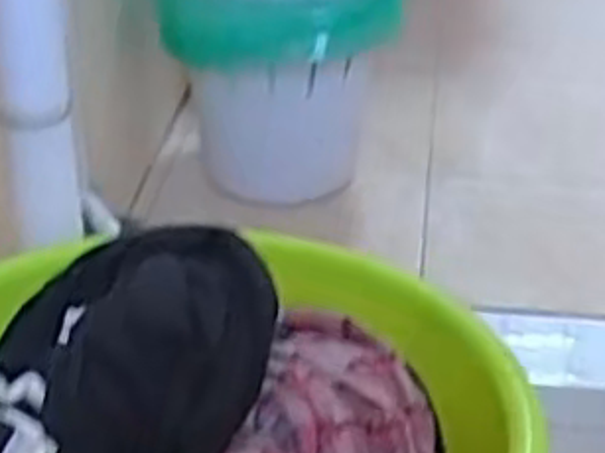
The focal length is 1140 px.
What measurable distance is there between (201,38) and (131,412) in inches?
28.47

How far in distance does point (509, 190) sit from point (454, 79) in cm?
29.0

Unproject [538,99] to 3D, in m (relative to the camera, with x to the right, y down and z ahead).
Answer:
(0.338, -0.182, 1.630)

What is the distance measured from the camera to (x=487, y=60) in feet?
5.207

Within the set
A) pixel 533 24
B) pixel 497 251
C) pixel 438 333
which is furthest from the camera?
pixel 533 24

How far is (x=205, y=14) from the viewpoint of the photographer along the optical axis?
44.04 inches

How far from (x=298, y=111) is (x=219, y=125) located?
9.2 centimetres

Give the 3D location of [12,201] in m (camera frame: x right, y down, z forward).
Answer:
(-0.198, -0.017, 0.793)

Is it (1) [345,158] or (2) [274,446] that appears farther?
(1) [345,158]

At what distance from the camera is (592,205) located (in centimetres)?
126.2

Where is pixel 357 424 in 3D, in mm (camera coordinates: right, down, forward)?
(25, 89, 508)

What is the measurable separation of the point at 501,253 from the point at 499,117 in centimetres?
36.5

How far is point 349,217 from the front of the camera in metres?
1.267

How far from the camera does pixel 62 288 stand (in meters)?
0.581

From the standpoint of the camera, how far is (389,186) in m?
1.296

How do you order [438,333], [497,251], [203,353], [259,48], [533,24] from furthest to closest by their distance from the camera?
[533,24], [497,251], [259,48], [438,333], [203,353]

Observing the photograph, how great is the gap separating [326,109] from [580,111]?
0.506 metres

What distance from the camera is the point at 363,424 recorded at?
1.672 feet

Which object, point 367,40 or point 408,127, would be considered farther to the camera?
point 408,127

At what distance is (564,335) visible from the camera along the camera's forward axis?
105.7 centimetres

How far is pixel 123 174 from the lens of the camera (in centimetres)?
114.7

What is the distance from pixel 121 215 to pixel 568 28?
3.001ft

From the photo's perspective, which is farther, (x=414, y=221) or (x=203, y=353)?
(x=414, y=221)
